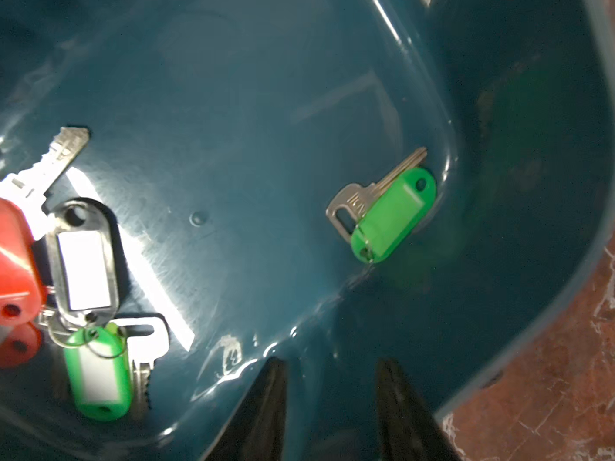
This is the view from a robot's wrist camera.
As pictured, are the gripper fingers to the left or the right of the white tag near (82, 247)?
Right.
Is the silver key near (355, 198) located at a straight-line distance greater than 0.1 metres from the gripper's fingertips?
No.
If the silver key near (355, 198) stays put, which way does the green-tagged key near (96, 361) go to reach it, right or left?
Right.
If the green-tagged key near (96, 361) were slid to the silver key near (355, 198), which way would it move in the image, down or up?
Up.
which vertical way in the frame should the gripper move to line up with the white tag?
Up.
